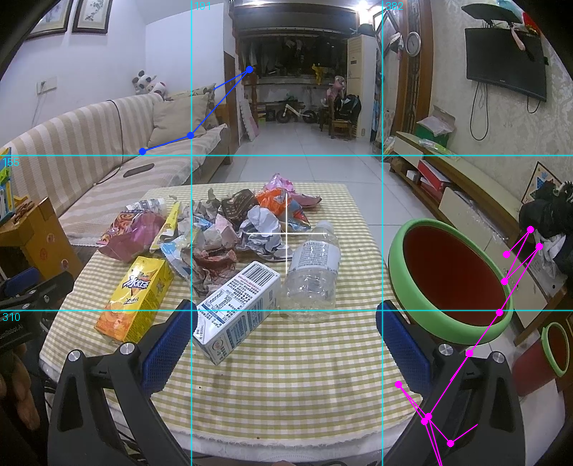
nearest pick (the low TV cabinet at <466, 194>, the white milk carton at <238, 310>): the white milk carton
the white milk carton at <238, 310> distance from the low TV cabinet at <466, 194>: 1411 millimetres
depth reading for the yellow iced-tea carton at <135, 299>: 212 millimetres
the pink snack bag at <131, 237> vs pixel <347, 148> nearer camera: the pink snack bag at <131, 237>
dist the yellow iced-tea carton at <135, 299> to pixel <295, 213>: 261 millimetres
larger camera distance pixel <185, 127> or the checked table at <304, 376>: pixel <185, 127>
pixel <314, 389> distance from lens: 177 millimetres
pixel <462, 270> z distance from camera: 342 millimetres
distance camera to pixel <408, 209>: 1333 millimetres
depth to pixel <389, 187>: 1592 millimetres
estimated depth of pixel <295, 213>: 344 millimetres
